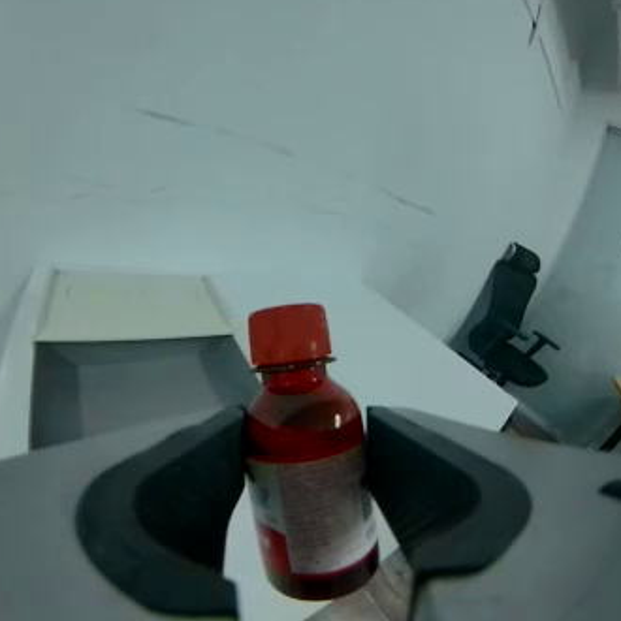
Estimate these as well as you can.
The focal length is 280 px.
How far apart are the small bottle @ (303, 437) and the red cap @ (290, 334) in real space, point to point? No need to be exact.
32mm
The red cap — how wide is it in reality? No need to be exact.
18mm
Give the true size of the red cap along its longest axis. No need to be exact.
26mm
